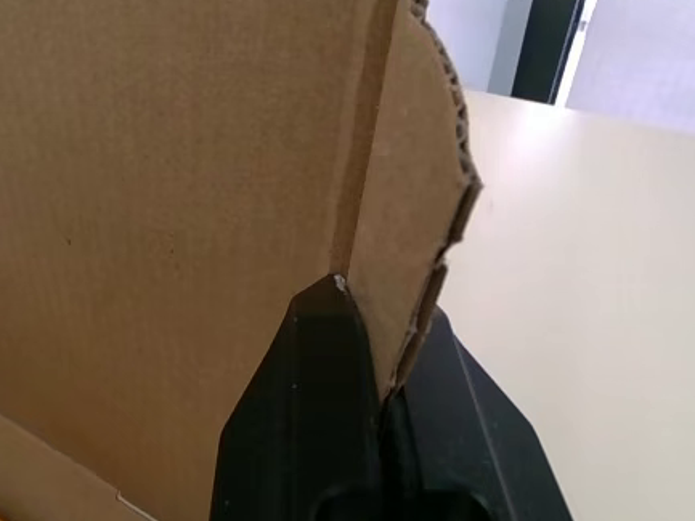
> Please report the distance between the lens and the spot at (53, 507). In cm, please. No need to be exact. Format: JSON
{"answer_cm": 21}
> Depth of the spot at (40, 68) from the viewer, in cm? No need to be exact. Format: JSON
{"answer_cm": 11}
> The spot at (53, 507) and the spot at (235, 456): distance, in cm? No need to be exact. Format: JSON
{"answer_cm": 19}
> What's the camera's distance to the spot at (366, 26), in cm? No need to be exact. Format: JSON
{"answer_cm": 8}
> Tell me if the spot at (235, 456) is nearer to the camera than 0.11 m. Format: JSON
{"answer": true}
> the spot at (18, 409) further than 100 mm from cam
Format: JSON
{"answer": true}
